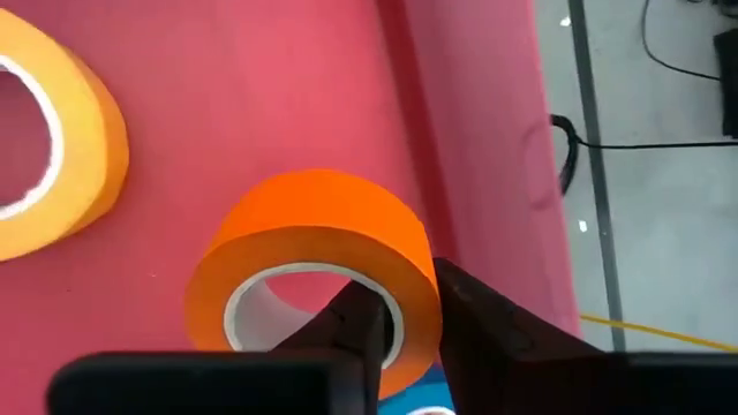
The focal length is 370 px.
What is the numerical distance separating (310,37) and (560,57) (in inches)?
52.43

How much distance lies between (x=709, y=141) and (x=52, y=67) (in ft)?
6.910

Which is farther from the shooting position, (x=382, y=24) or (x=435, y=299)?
(x=382, y=24)

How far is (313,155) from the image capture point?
141 mm

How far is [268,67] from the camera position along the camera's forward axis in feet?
0.431

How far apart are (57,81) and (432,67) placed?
10.8 cm

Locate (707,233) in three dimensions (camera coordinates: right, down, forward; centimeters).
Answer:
(147.9, 10.0, 162.2)

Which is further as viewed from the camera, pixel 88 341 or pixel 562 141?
pixel 562 141

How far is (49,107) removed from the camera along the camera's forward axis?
91 mm

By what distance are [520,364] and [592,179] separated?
150.9 centimetres

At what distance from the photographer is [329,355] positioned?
3.5cm

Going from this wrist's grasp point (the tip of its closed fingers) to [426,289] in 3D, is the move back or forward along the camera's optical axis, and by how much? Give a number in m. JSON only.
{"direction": "back", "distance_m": 0.028}

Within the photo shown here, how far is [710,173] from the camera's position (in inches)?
62.42

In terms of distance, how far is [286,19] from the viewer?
131mm

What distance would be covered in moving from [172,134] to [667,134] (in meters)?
1.824

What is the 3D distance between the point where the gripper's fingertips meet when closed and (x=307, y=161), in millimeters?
59

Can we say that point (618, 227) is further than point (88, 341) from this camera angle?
Yes

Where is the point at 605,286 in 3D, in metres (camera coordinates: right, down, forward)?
(0.910, 0.292, 1.430)

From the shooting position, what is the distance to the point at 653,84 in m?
1.387

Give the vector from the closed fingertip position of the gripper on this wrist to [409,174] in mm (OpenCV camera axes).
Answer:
(6, -33, 46)

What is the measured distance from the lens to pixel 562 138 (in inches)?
41.42

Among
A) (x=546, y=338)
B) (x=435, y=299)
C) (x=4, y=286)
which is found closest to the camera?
(x=546, y=338)

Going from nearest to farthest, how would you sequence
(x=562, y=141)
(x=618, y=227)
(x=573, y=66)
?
(x=562, y=141) → (x=573, y=66) → (x=618, y=227)

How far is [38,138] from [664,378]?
5.89 inches

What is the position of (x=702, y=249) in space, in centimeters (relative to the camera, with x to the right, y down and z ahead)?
(146.0, 17.0, 162.3)

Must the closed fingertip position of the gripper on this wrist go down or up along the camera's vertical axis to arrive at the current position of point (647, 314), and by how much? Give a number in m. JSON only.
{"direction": "down", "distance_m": 0.413}

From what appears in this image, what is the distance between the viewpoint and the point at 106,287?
121 mm
